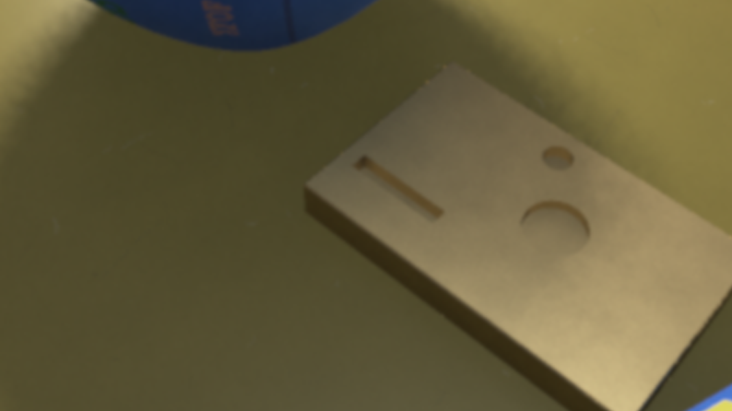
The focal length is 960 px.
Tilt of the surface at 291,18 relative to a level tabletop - 61°
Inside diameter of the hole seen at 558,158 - 1 cm
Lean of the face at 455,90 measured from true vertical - 90°
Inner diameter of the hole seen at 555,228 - 2 cm
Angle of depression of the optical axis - 54°
